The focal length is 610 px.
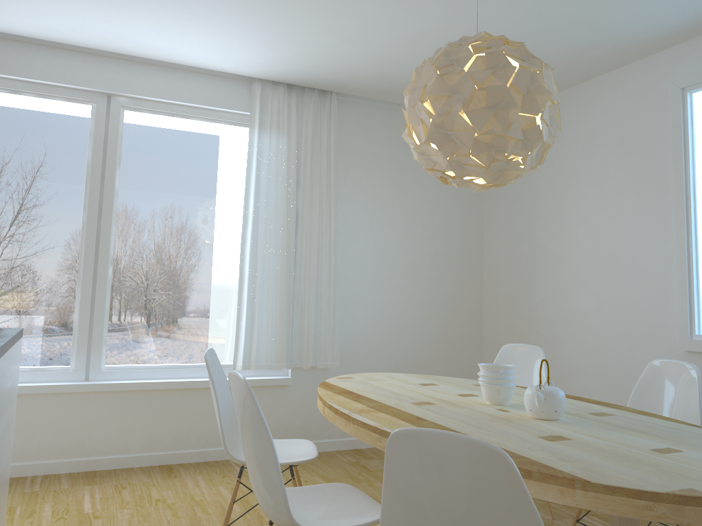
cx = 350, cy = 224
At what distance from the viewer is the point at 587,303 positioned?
13.6ft

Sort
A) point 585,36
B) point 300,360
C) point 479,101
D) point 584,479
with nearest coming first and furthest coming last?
point 584,479
point 479,101
point 585,36
point 300,360

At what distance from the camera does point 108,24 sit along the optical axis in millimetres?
3600

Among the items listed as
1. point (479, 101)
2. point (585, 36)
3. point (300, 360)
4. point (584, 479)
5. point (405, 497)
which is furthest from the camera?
point (300, 360)

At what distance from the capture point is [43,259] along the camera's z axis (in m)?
3.91

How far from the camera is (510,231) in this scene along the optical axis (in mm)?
4923

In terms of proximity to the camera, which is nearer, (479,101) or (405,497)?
(405,497)

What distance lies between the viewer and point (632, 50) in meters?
3.74

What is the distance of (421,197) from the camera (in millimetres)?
5023

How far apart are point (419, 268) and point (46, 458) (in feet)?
9.62

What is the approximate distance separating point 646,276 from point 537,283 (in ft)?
3.18

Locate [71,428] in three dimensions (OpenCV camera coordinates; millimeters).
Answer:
(-1750, 1277, 3801)

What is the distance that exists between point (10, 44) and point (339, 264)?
105 inches

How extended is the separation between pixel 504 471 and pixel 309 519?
3.41 feet

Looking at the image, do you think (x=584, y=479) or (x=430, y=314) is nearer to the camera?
(x=584, y=479)

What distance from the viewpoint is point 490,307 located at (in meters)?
5.08

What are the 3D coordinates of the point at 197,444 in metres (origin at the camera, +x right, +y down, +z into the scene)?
(-1.04, 1.49, 4.10)

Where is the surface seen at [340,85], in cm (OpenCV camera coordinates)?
(-8, -104, 454)

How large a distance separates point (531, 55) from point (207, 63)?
255 centimetres

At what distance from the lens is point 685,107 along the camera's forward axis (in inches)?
139

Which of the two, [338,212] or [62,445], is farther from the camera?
[338,212]

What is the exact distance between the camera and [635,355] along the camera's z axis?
375 cm

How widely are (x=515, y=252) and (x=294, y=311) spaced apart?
1828 millimetres
